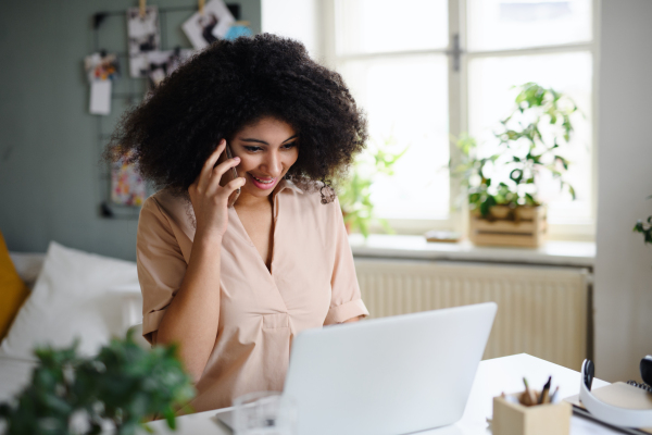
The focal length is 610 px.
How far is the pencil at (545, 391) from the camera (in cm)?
83.7
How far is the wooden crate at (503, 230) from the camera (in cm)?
243.2
